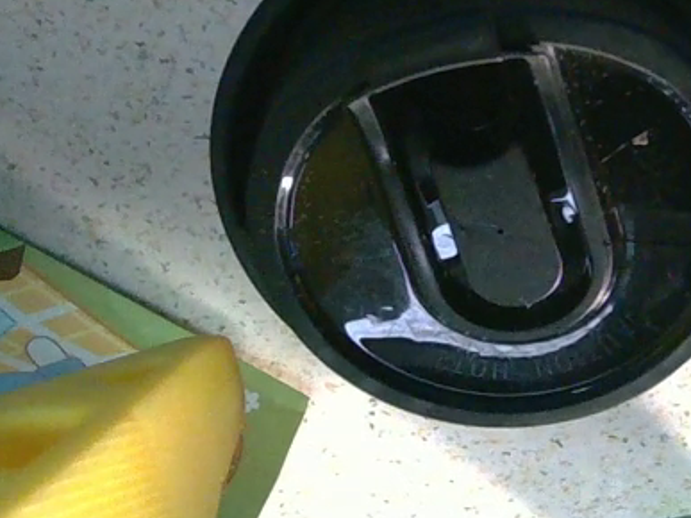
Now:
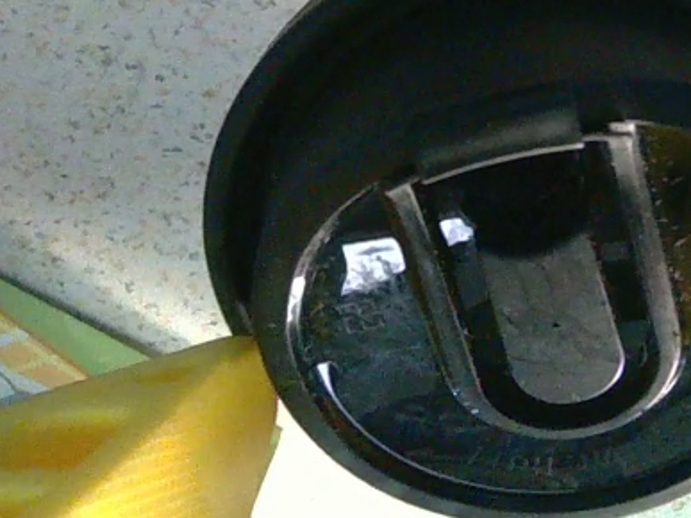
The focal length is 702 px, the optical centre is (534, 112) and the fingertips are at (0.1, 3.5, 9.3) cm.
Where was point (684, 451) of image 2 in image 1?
[624, 357]
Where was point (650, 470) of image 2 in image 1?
[597, 376]
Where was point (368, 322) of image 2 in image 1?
[345, 232]
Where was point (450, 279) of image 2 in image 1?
[406, 190]
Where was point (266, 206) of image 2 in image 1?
[260, 130]
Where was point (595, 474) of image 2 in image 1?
[548, 378]
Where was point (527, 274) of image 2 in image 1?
[473, 183]
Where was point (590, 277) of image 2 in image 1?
[526, 187]
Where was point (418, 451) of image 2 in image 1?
[392, 352]
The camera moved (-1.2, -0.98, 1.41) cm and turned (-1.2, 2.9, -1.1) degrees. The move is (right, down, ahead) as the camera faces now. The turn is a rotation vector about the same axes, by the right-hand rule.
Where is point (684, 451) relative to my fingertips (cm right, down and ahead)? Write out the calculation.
Match in image 1: (624, 357)
Lens distortion: small
With the camera's turn undone = (624, 357) rotated by (1.2, -2.9, 1.1) degrees = (583, 341)
Shift in y = 341 - 451 = -110 px
Pixels from centre = 341 - 112 = 229 px
Depth = (focal length * move down - pixels from centre * move ahead) / shift = (702 * (-0.98) - 229 * 1.41) / (-110) = (-687.96 - 322.89) / (-110) = -1010.85 / (-110) = 9.2 cm
Right of the camera = (x - centre x) * depth / focal length = (684 - 534) * 9.2 / 702 = 2.0 cm
Down from the camera = (y - centre y) * depth / focal length = (451 - 112) * 9.2 / 702 = 4.4 cm
Offset = (right, down, depth) - fingertips = (2.0, 4.4, 9.2) - (0.1, 3.5, 9.3) = (1.9, 0.9, -0.1) cm
If I closed now, would that point be between the fingertips? yes
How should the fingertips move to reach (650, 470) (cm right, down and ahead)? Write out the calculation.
Match in image 1: (597, 376)
Lens distortion: small
With the camera's turn undone = (597, 376) rotated by (1.2, -2.9, 1.1) degrees = (556, 359)
Shift in y = 359 - 470 = -111 px
Pixels from centre = 359 - 112 = 247 px
Depth = (focal length * move down - pixels from centre * move ahead) / shift = (702 * (-0.98) - 247 * 1.41) / (-111) = (-687.96 - 348.27) / (-111) = -1036.23 / (-111) = 9.3 cm
Right of the camera = (x - centre x) * depth / focal length = (650 - 534) * 9.3 / 702 = 1.5 cm
Down from the camera = (y - centre y) * depth / focal length = (470 - 112) * 9.3 / 702 = 4.7 cm
Offset = (right, down, depth) - fingertips = (1.5, 4.7, 9.3) - (0.1, 3.5, 9.3) = (1.4, 1.2, 0.0) cm
If I closed now, would that point be between the fingertips? maybe
